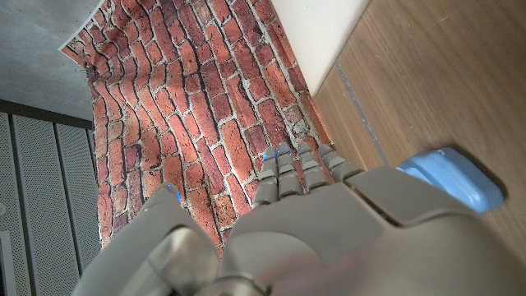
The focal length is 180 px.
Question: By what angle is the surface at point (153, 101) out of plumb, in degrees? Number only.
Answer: 15

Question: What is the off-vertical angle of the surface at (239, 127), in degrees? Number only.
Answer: 6

